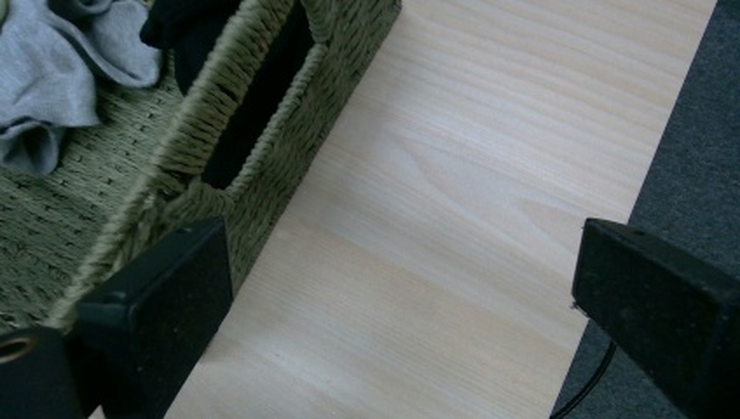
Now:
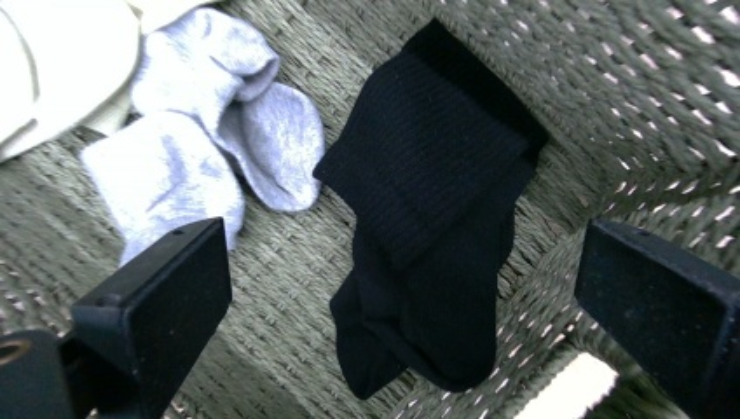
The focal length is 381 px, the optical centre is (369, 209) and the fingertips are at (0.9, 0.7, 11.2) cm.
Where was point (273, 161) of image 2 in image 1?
[122, 56]
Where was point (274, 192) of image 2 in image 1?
[127, 78]
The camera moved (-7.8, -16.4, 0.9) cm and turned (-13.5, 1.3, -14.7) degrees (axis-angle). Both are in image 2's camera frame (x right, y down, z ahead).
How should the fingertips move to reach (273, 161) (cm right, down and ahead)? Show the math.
Match in image 1: (122, 56)
Lens distortion: small
Without the rotation = (122, 56) rotated by (13.5, -1.3, 14.7) degrees = (136, -139)
Shift in y = -139 - 161 = -300 px
Pixels from centre = -139 - 209 = -348 px
Depth = (focal length × move down - pixels from centre × move ahead) / shift = (381 × (-16.4) - (-348) × 0.9) / (-300) = (-6248.4 - (-313.2)) / (-300) = -5935.2 / (-300) = 19.8 cm
Right of the camera = (x - centre x) × depth / focal length = (273 - 369) × 19.8 / 381 = -5.0 cm
Down from the camera = (y - centre y) × depth / focal length = (161 - 209) × 19.8 / 381 = -2.5 cm
Offset = (right, down, depth) - fingertips = (-5.0, -2.5, 19.8) - (0.9, 0.7, 11.2) = (-5.9, -3.2, 8.6) cm
Is that point where the fingertips would close? no
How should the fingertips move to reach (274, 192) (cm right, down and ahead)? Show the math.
Match in image 1: (127, 78)
Lens distortion: small
Without the rotation = (127, 78) rotated by (13.5, -1.3, 14.7) degrees = (139, -107)
Shift in y = -107 - 192 = -299 px
Pixels from centre = -107 - 209 = -316 px
Depth = (focal length × move down - pixels from centre × move ahead) / shift = (381 × (-16.4) - (-316) × 0.9) / (-299) = (-6248.4 - (-284.4)) / (-299) = -5964 / (-299) = 19.9 cm
Right of the camera = (x - centre x) × depth / focal length = (274 - 369) × 19.9 / 381 = -5.0 cm
Down from the camera = (y - centre y) × depth / focal length = (192 - 209) × 19.9 / 381 = -0.9 cm
Offset = (right, down, depth) - fingertips = (-5.0, -0.9, 19.9) - (0.9, 0.7, 11.2) = (-5.9, -1.6, 8.7) cm
Is that point where the fingertips would close? no
